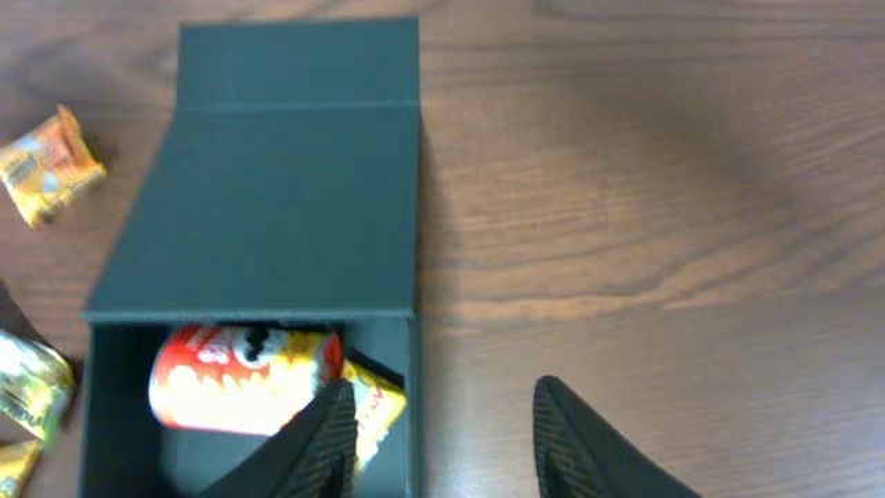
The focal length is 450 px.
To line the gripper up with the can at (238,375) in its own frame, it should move 12.3 cm left and 11.4 cm down.
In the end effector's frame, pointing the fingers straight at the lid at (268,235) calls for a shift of 11.3 cm left and 4.5 cm down.
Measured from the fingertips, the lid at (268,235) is 23.3 cm away.
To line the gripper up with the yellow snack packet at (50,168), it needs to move 29.2 cm left.
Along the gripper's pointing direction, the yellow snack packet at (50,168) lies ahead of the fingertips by 25.2 cm.
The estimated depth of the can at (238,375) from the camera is 27.3 cm.
